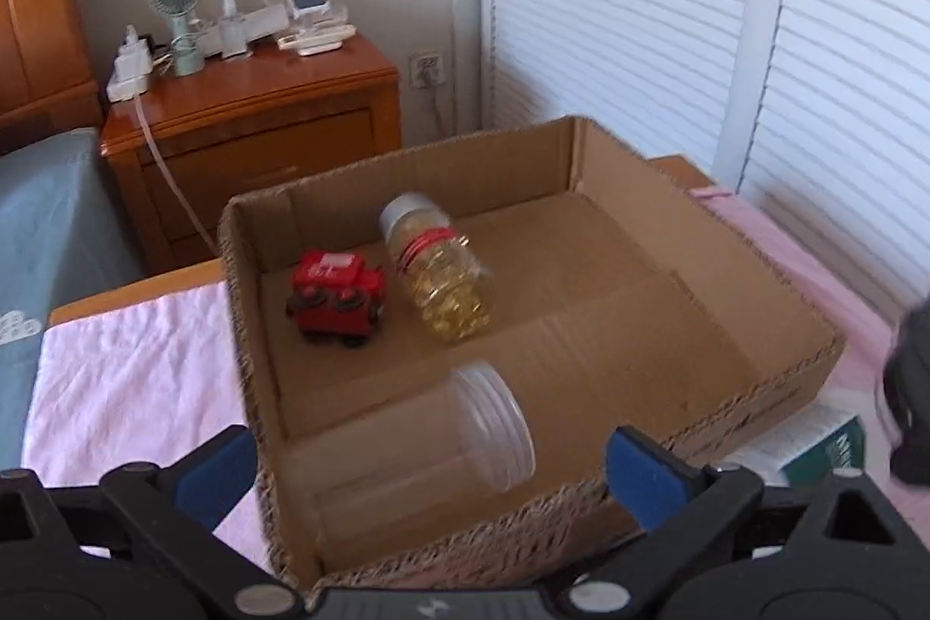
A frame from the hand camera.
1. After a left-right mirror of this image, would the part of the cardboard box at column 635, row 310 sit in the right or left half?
left
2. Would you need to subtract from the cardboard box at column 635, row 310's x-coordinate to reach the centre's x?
yes
